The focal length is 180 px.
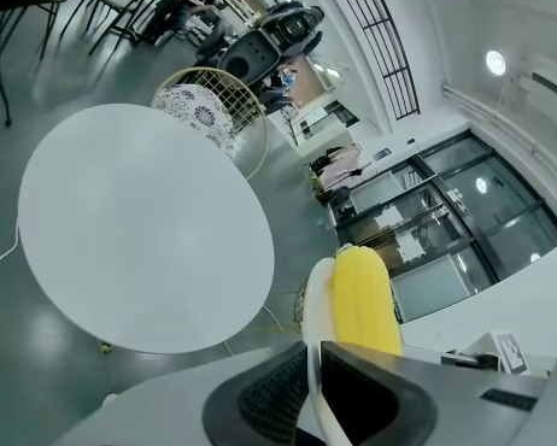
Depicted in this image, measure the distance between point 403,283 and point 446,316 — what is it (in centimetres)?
95.4

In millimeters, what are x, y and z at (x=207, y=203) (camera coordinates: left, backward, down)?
(147, -382, -43)

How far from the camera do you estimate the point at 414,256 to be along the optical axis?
8.967 ft

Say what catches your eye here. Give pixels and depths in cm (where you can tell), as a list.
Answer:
- corn (359, 300): 11.7 cm
- table (141, 230): 23.9 cm
- plate (315, 307)

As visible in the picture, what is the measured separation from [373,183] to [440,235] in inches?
79.42

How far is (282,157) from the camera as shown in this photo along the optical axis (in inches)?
135.77

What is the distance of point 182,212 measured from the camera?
12.50 inches

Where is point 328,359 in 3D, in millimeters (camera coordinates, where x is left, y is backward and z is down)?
(-26, -81, 76)

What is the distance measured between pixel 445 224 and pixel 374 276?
3899 mm

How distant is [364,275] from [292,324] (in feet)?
4.52

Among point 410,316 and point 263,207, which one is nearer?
point 263,207

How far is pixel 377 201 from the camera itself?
3771 millimetres

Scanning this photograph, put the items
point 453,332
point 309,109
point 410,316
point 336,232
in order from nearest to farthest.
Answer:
point 453,332 < point 410,316 < point 336,232 < point 309,109

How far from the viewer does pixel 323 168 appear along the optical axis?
13.954 feet

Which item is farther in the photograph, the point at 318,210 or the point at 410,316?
the point at 318,210

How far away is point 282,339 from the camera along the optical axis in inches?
44.38

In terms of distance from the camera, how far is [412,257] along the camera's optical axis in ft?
8.96

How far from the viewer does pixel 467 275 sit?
6.386 ft
